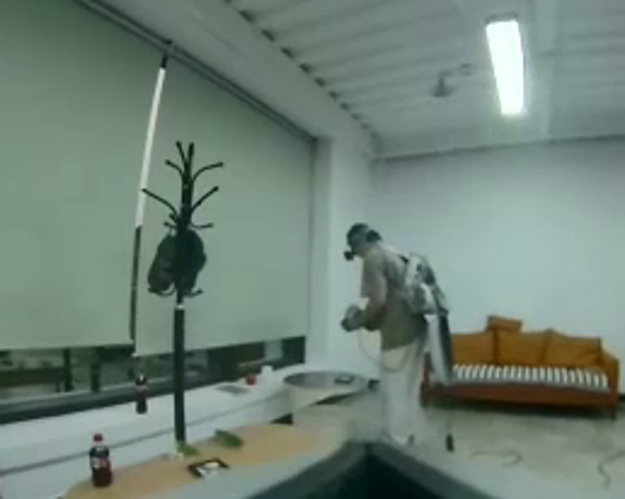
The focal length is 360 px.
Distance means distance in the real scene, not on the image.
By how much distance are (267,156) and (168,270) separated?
159.6 cm

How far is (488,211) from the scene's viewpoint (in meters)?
3.55

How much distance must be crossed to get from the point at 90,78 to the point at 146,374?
175.6 cm

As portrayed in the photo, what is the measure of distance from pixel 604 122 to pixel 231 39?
3.44 m

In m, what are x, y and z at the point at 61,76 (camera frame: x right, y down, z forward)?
(-1.273, -0.866, 1.593)

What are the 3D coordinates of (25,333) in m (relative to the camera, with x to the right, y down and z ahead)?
(-1.314, 0.366, 1.448)

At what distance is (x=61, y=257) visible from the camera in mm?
1623

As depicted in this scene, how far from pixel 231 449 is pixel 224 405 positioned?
3.152 ft

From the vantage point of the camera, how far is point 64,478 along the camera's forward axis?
133.1 cm

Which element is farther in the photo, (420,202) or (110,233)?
(420,202)

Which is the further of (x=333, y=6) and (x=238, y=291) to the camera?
(x=238, y=291)

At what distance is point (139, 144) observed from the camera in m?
2.00

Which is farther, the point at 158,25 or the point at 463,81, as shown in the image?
the point at 463,81

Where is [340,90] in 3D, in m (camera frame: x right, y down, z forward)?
(0.233, -1.445, 3.169)

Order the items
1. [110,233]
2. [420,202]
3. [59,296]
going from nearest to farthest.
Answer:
[59,296]
[110,233]
[420,202]

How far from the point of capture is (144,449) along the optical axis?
5.549 ft

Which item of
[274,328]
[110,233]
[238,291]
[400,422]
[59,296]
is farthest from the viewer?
[274,328]

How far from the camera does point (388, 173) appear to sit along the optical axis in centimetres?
421.5

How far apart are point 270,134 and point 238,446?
2.41m

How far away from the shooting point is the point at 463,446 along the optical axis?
218.3 cm

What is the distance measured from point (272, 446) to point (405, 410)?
1073mm

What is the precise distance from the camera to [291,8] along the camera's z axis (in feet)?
7.18

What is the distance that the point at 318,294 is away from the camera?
3337 millimetres
